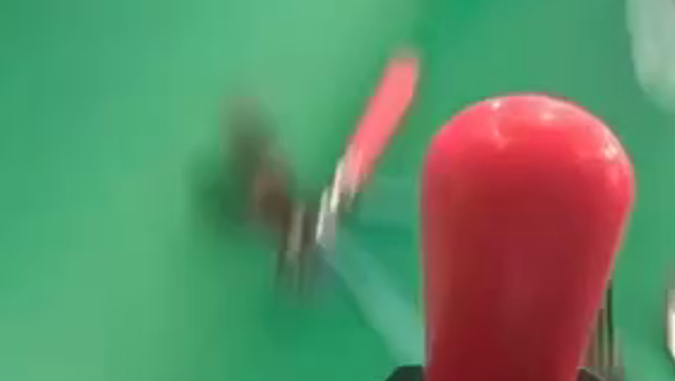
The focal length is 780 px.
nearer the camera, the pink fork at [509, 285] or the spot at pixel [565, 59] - the pink fork at [509, 285]
